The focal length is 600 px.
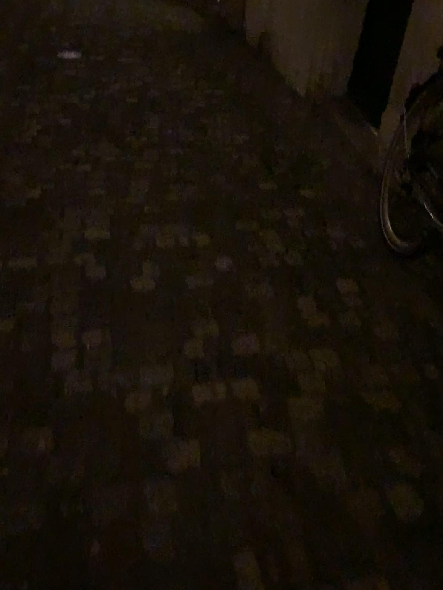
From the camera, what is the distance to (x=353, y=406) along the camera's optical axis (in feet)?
5.48

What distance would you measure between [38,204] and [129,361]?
116cm

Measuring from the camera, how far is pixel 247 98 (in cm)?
418

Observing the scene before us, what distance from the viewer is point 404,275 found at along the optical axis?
7.48ft

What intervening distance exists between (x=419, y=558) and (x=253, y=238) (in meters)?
1.43

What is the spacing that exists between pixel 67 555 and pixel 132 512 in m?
0.17

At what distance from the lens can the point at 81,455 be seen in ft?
4.89

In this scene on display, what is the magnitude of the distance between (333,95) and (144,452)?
10.3 ft

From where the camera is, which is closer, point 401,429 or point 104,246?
point 401,429

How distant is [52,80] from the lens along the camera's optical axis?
4308mm

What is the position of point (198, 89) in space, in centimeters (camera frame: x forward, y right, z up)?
(427, -16, 146)

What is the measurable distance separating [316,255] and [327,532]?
1.21 metres

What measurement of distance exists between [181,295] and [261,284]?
30cm

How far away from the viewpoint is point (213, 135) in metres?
3.47

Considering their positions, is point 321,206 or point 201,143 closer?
point 321,206

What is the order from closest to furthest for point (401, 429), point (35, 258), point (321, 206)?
point (401, 429), point (35, 258), point (321, 206)

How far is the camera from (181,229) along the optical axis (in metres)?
2.47

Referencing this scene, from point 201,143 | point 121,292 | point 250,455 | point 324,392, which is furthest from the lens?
point 201,143

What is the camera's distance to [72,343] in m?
1.81

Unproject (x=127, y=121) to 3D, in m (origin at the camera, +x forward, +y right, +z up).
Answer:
(3.59, -0.56, 1.04)

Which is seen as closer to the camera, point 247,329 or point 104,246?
point 247,329

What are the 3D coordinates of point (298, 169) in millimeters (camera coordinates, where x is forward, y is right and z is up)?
(3127, 402, 651)

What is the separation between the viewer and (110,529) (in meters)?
1.32
